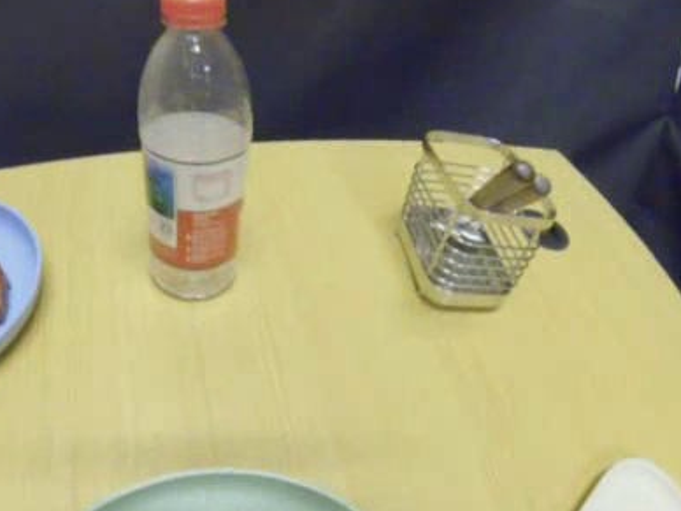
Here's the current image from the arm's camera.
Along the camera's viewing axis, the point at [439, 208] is 41.7 cm out.
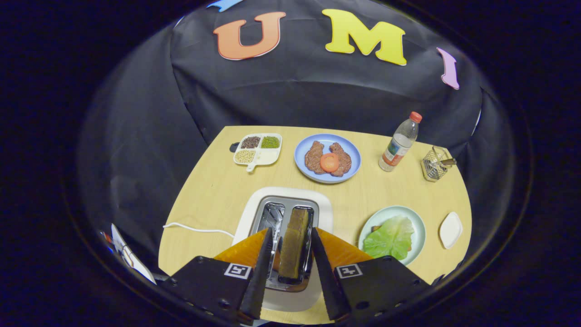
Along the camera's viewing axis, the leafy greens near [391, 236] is 24.6 cm out.
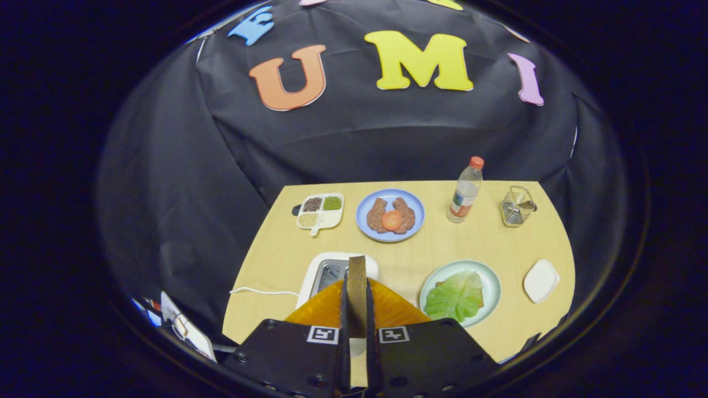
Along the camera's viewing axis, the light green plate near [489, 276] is 31.1 cm out.
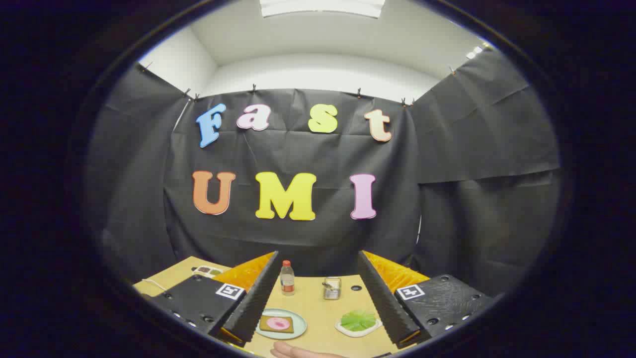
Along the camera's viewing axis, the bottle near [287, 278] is 51.4 cm out.
